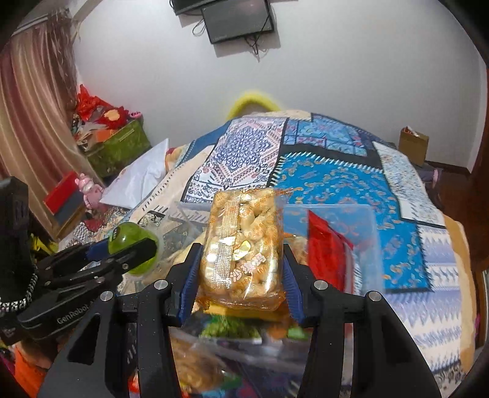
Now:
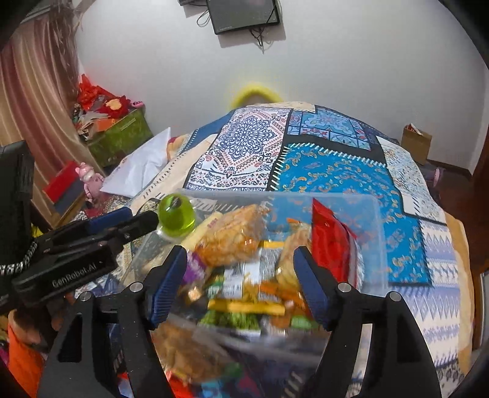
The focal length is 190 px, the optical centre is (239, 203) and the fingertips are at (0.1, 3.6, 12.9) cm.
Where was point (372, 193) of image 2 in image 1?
[369, 200]
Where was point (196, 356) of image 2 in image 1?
[196, 367]
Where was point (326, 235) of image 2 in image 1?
[322, 246]
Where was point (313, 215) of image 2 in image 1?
[308, 227]
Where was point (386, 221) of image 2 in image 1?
[383, 228]
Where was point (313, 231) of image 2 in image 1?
[309, 243]
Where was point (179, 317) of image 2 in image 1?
[179, 329]
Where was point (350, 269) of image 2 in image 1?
[346, 279]
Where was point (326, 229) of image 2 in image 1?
[322, 240]
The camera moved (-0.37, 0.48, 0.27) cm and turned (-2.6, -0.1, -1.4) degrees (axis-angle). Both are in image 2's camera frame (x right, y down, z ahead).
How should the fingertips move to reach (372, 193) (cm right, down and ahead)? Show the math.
Same point in image 1: (369, 200)
Lens distortion: too large to triangulate
Depth by eye ≈ 23.7 cm
Right of the camera ≈ 20.4 cm
Down from the camera ≈ -1.6 cm
From the fingertips = (right, down, depth) - fingertips = (20.4, -1.6, 23.7) - (0.1, 3.6, 12.9) = (20.3, -5.2, 10.8) cm
Would closing now pinch that exact spot? no
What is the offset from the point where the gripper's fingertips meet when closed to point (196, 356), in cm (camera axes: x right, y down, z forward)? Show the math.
Same point in image 1: (196, 367)
Lens distortion: too large to triangulate
Depth by eye ≈ 10.7 cm
Right of the camera ≈ -3.2 cm
Down from the camera ≈ 11.7 cm
From the fingertips = (right, down, depth) - fingertips = (-3.2, 11.7, 10.7) - (0.1, 3.6, 12.9) = (-3.3, 8.1, -2.2) cm
Would closing now pinch that exact spot? no
